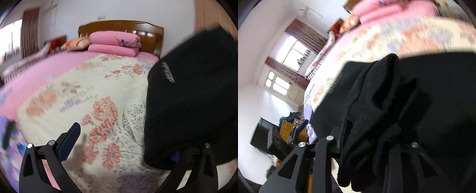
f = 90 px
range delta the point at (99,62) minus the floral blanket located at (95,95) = 20.2 cm
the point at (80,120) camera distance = 15.2 cm
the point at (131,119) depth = 16.6 cm
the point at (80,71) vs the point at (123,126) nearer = the point at (123,126)
